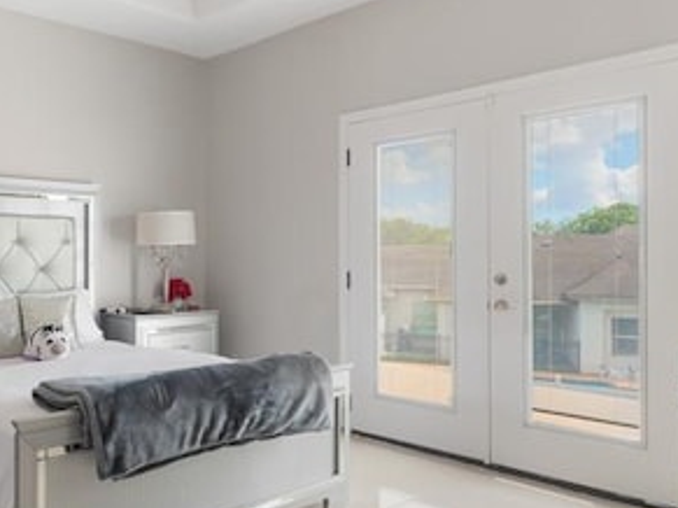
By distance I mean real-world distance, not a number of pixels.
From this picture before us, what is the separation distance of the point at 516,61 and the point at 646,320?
4.64 ft

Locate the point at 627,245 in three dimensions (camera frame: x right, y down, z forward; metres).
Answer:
(1.28, -0.04, 3.49)

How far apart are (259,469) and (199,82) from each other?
3.43 meters

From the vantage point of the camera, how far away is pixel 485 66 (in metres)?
3.83

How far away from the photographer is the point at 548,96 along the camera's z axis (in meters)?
3.65

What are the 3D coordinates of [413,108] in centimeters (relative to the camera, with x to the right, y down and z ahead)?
(39, -85, 407)

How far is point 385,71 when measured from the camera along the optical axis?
4192 millimetres

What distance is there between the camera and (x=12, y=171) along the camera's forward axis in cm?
383

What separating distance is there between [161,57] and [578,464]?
146 inches

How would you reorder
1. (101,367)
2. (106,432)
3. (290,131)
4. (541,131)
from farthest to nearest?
(290,131) → (541,131) → (101,367) → (106,432)

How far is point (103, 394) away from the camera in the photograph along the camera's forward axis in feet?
6.63

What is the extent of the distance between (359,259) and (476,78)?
4.09ft

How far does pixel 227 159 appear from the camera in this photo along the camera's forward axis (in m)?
5.04

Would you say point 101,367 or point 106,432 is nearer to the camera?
point 106,432

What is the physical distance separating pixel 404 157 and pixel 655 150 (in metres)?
1.28

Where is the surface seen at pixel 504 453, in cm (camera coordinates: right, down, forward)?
(82, 105, 382)

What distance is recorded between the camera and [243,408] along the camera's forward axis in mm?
2426

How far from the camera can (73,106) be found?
4199 millimetres

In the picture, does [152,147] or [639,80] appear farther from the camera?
[152,147]

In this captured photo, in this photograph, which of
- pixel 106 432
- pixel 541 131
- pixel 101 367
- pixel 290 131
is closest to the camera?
pixel 106 432

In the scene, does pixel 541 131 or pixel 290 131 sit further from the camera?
pixel 290 131

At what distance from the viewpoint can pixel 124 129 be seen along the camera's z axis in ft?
14.9

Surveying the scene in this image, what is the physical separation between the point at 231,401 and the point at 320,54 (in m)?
2.81
